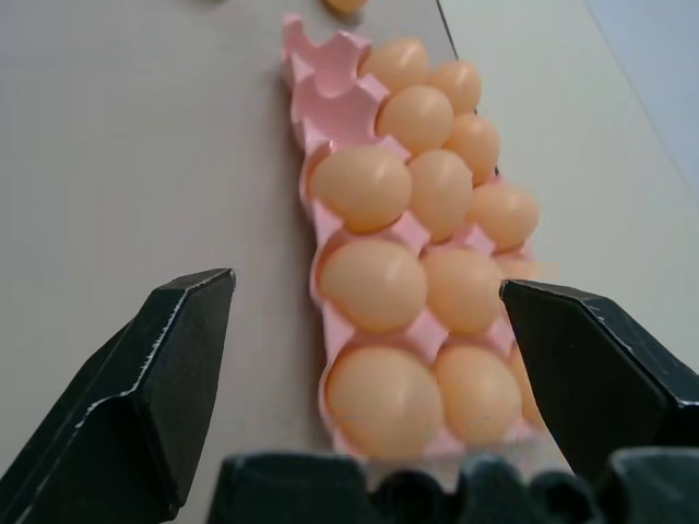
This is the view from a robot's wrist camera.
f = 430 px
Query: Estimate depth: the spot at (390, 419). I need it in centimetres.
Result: About 15.1 centimetres.
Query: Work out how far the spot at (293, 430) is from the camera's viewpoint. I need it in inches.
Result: About 6.8 inches.
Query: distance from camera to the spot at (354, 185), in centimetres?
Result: About 18.7 centimetres.
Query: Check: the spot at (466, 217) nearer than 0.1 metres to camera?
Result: No.
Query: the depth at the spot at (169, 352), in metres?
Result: About 0.065 metres.
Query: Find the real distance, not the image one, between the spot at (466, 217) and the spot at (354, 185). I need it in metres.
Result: About 0.079 metres.
